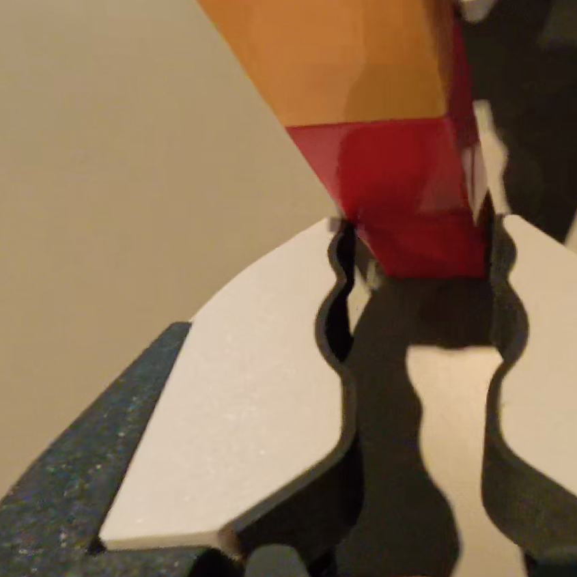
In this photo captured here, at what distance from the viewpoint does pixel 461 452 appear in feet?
0.466

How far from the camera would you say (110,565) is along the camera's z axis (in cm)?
6.7

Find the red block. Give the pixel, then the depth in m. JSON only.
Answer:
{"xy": [412, 184], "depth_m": 0.108}

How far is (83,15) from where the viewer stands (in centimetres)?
27.2

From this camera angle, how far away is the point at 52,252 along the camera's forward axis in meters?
0.227

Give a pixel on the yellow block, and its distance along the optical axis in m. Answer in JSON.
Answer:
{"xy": [316, 14], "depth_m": 0.074}

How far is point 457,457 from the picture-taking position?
14.2cm
